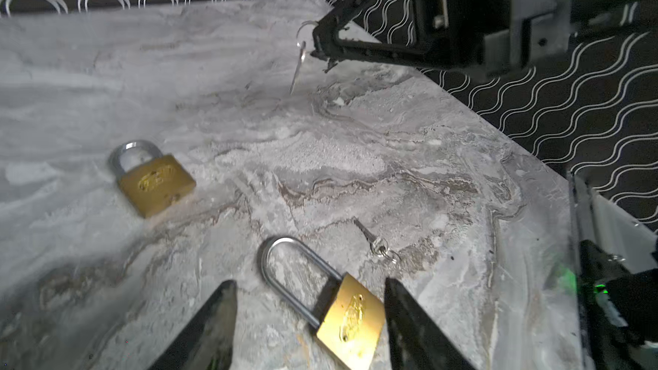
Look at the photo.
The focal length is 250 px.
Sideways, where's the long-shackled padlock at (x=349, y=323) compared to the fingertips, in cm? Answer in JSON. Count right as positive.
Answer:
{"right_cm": 3.1}
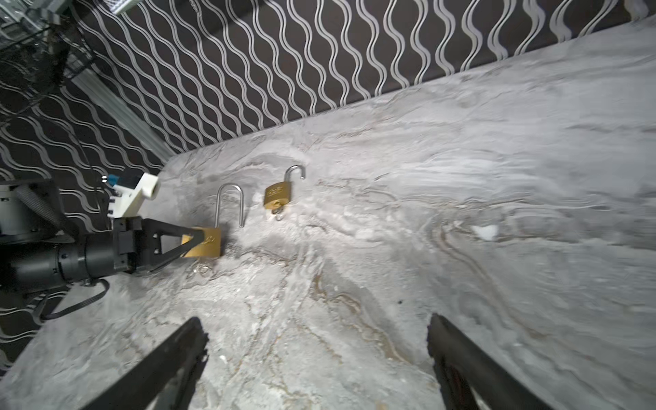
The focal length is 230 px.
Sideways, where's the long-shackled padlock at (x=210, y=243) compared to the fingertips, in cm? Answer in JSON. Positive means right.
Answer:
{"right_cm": -16.7}
